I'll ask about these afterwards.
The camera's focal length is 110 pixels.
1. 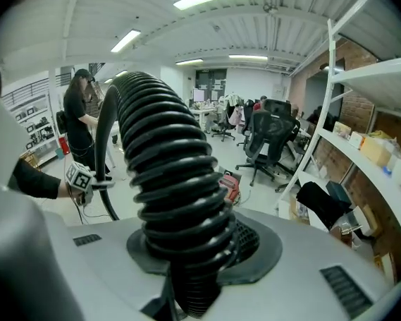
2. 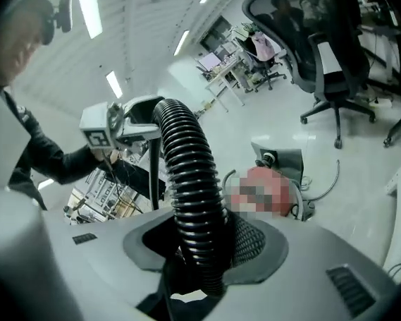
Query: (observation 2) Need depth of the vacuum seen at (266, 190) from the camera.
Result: I'd estimate 0.32 metres.
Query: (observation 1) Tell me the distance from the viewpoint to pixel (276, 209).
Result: 1.10 metres, roughly.
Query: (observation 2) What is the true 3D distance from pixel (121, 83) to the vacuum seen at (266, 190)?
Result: Roughly 4.27 metres.
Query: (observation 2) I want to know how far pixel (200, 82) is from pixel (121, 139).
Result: Roughly 4.74 metres in a straight line.
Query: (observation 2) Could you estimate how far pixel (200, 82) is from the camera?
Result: I'd say 3.77 metres.
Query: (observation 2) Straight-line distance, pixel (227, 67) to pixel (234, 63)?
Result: Estimated: 0.19 metres.
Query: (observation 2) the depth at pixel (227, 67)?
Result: Around 1.56 metres.
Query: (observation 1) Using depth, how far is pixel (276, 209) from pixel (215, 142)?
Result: ~1.98 metres
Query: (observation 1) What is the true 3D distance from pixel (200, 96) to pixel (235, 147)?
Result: Around 1.79 metres, point to point.
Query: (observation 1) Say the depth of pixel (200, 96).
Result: Depth: 2.76 metres.
